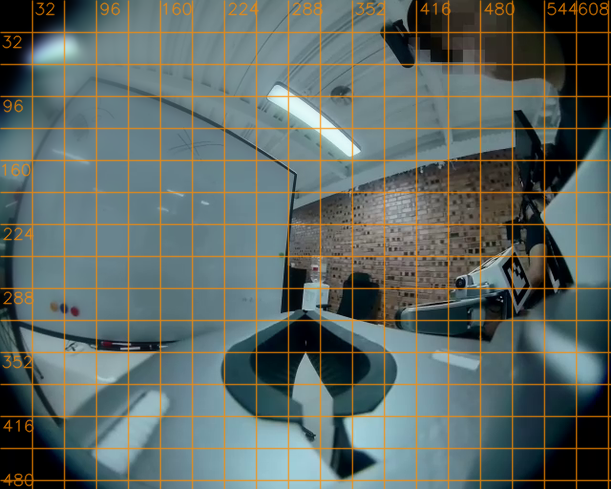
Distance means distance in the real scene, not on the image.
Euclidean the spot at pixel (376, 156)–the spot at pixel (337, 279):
2.1 meters
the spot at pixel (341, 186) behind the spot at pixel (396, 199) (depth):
0.8 meters
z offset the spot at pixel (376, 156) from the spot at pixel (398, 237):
0.3 meters
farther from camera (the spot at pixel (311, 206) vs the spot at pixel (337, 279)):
the spot at pixel (311, 206)
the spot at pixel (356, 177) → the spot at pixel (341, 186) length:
0.3 meters
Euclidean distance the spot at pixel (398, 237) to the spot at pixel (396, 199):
0.5 meters
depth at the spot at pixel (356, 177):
2.3 meters
